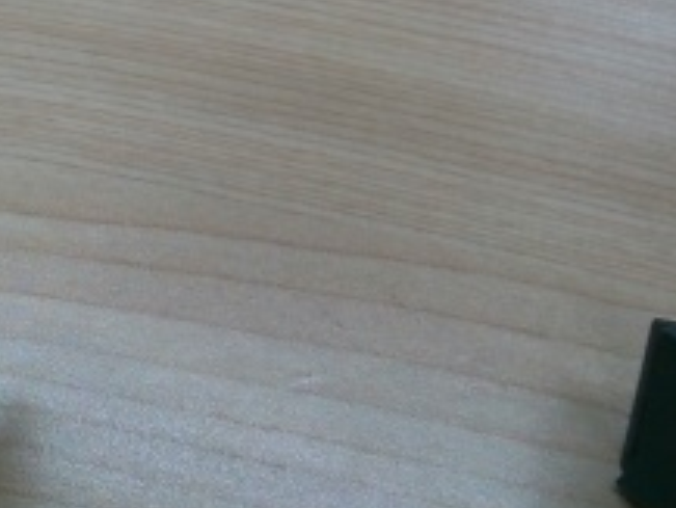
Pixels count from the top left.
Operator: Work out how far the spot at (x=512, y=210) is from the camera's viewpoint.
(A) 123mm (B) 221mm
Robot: A
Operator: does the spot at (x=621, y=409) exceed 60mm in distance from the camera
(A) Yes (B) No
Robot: A
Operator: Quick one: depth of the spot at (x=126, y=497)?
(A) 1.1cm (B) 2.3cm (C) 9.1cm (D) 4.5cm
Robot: C
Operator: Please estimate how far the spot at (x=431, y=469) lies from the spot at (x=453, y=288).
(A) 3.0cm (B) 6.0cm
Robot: A
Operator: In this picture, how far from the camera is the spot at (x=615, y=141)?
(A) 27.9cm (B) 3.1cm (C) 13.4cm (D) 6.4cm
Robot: C
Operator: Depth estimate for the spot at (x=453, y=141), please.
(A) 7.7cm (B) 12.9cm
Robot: B
